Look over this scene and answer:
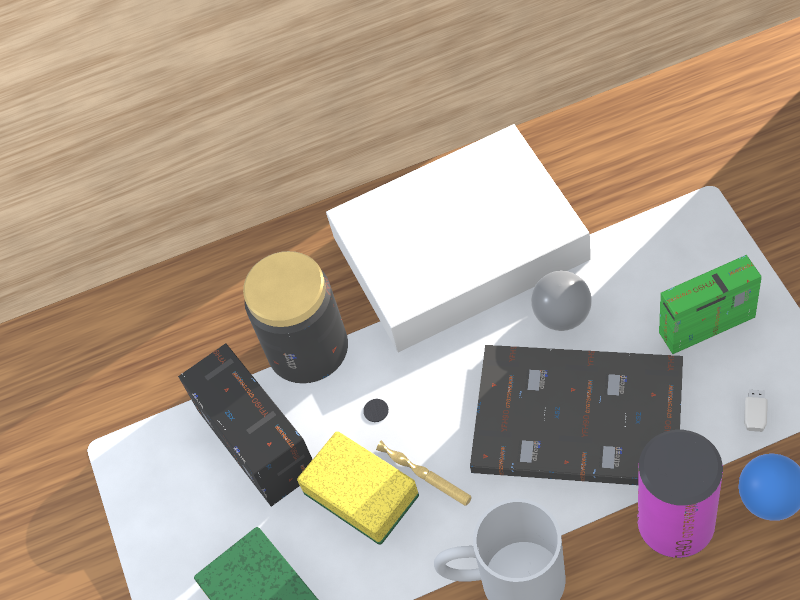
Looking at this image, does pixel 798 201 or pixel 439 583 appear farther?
pixel 798 201

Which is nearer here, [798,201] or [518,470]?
[518,470]

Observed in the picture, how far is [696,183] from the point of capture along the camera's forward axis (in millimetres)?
1392

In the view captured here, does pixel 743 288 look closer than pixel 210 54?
Yes

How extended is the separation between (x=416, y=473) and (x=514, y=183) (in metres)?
0.307

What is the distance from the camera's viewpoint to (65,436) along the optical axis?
134.0cm

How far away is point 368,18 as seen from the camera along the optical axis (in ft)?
4.849

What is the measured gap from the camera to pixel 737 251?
134.4 centimetres

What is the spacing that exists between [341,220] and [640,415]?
0.350 meters

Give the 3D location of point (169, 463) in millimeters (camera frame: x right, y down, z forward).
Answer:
(-217, 154, 1308)

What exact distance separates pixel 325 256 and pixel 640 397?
355 mm

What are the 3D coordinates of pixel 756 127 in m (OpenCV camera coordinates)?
(0.364, -0.176, 1.418)

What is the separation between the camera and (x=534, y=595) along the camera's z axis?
1.136 metres

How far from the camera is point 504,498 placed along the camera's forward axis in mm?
1243

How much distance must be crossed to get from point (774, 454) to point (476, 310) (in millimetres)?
316

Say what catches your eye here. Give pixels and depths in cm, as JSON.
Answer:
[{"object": "can", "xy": [678, 492], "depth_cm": 109.4}, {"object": "book", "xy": [572, 412], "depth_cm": 126.2}]

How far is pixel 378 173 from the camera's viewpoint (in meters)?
1.693

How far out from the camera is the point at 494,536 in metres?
1.183
